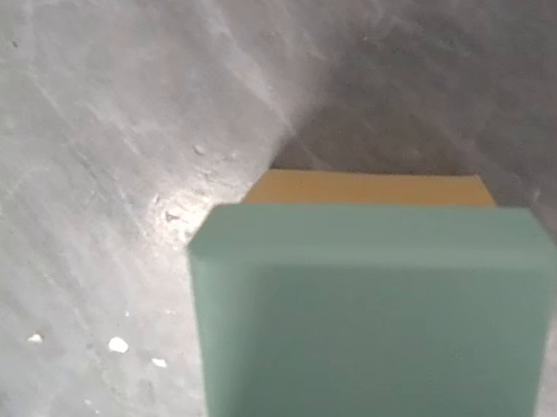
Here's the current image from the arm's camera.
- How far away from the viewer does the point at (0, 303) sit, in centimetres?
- 14.3 centimetres
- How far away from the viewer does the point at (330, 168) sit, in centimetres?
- 11.5 centimetres
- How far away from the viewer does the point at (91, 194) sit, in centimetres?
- 12.8 centimetres
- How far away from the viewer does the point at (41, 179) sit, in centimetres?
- 12.9 centimetres
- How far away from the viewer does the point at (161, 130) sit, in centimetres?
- 11.9 centimetres
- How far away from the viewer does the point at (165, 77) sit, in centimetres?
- 11.5 centimetres
